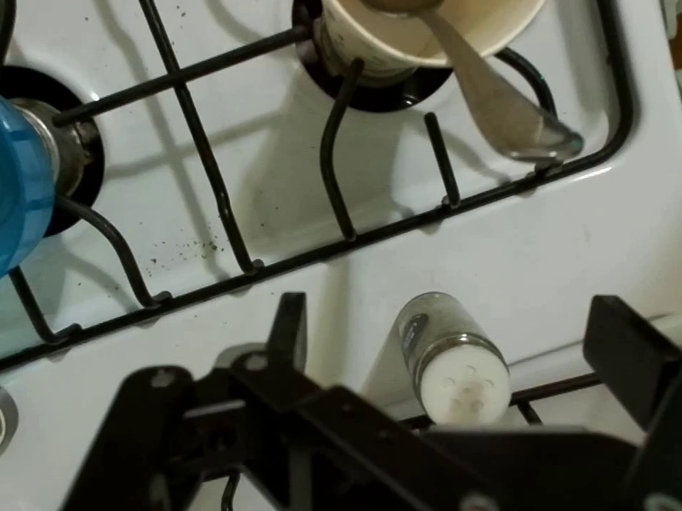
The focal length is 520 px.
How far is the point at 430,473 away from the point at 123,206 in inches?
11.40

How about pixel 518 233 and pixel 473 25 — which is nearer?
pixel 473 25

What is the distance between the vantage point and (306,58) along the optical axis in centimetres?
30.2

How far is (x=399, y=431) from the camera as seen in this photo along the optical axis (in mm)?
87

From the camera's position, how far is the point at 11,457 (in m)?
0.32

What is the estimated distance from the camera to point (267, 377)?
110 millimetres

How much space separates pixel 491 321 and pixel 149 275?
0.21 m

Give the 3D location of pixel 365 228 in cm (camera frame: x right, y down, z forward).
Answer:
(1.5, -1.6, 30.8)

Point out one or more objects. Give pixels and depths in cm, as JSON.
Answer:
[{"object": "spoon", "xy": [499, 106], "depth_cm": 14.8}]

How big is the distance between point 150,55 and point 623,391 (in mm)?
289

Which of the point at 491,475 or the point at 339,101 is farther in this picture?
the point at 339,101

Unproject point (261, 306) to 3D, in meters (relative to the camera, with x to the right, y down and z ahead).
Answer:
(-0.047, 0.030, 0.305)

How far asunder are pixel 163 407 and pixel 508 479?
6.3cm

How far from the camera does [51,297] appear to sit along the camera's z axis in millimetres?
328

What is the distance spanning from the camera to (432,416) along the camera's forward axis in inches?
8.77

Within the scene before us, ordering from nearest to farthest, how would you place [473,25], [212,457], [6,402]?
1. [212,457]
2. [473,25]
3. [6,402]

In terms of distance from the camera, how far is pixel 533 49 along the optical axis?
0.30m

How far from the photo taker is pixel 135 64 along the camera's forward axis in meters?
0.30
